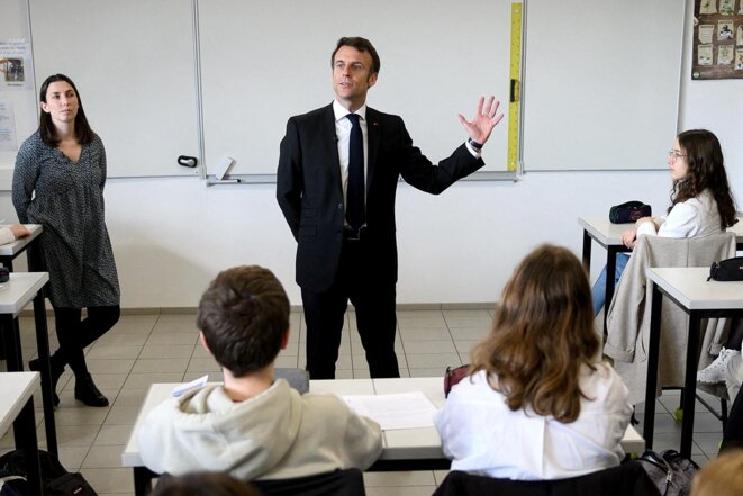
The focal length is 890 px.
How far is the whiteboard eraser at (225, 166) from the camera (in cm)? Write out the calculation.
Opposite edges: (231, 156), (216, 179)
Actual size ~ 16.3 cm
Size in the image = sqrt((231 - 216)**2 + (179 - 156)**2) = 27 px
Distance = focal length * actual size / size in the image = 890 * 16.3 / 27 = 537.3 cm
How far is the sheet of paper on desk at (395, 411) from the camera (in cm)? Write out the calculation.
Opposite edges: (355, 412), (436, 407)
Actual size ~ 20.7 cm
Size in the image = sqrt((436 - 355)**2 + (412 - 407)**2) = 81 px
Distance = focal length * actual size / size in the image = 890 * 20.7 / 81 = 227.4 cm
